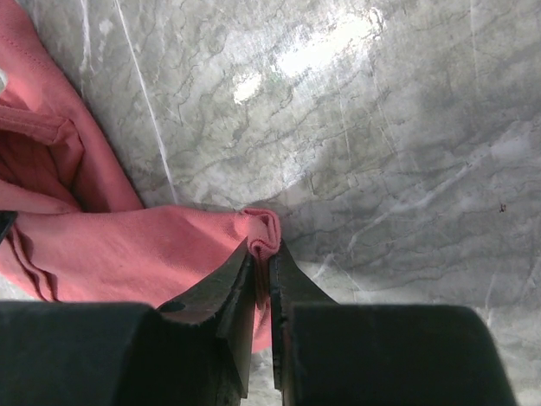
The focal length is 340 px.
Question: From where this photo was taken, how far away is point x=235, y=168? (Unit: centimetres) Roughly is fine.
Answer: 14

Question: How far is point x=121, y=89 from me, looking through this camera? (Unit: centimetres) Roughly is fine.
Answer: 16

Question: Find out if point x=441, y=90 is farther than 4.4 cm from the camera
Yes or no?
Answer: Yes.

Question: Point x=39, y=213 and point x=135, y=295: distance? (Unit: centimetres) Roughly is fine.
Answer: 6

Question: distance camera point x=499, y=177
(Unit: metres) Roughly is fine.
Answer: 0.09

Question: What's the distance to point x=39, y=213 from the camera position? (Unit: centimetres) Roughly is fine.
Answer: 17

